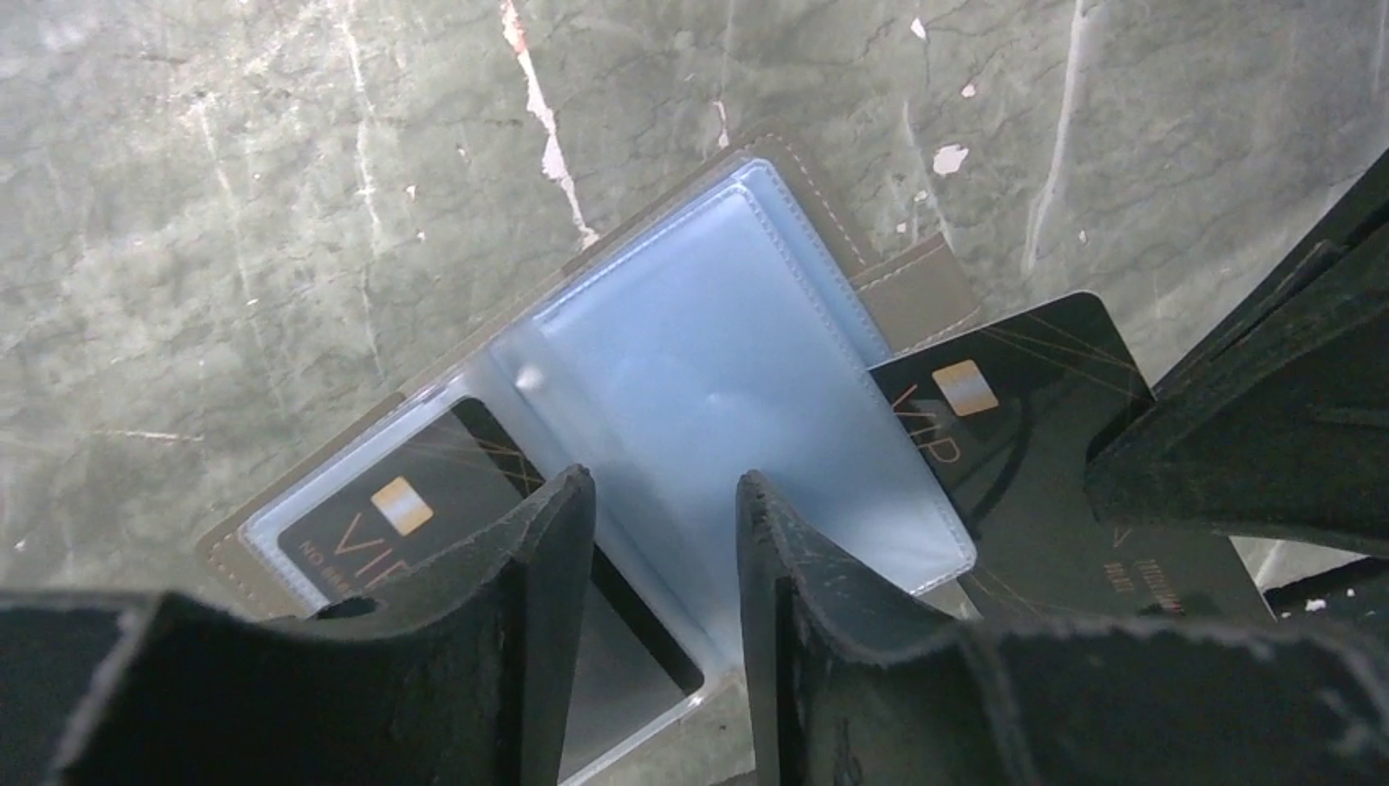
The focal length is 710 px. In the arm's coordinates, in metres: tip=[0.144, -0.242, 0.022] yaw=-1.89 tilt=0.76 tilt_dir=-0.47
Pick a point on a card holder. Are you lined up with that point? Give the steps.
Card holder: at (687, 367)
Spot straight below the gripper: (661, 474)
Error right in the image ≈ 0.006 m
Error up in the image ≈ 0.024 m
Image right, in the arm's axes = (cos(yaw), sin(yaw)) = (cos(-1.89), sin(-1.89)) = (-0.314, -0.949)
Image up, in the arm's axes = (-sin(yaw), cos(yaw)) = (0.949, -0.314)
Move = error right × image right + error up × image up = 0.006 × (-0.314, -0.949) + 0.024 × (0.949, -0.314) = (0.021, -0.013) m
Goal = tip + move = (0.144, -0.242) + (0.021, -0.013) = (0.165, -0.255) m
Length of the move = √(0.021² + (-0.013)²) = 0.025 m
Lined up (within 0.02 m)? 0.025 ≥ 0.02, so no
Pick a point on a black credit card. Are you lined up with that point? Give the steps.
Black credit card: at (1014, 397)
Spot straight below the gripper: (661, 474)
Error right in the image ≈ 0.061 m
Error up in the image ≈ 0.021 m
Image right, in the arm's axes = (cos(yaw), sin(yaw)) = (cos(-1.89), sin(-1.89)) = (-0.314, -0.949)
Image up, in the arm's axes = (-sin(yaw), cos(yaw)) = (0.949, -0.314)
Move = error right × image right + error up × image up = 0.061 × (-0.314, -0.949) + 0.021 × (0.949, -0.314) = (0.001, -0.064) m
Goal = tip + move = (0.144, -0.242) + (0.001, -0.064) = (0.145, -0.306) m
Length of the move = √(0.001² + (-0.064)²) = 0.064 m
Lined up (within 0.02 m)? 0.064 ≥ 0.02, so no
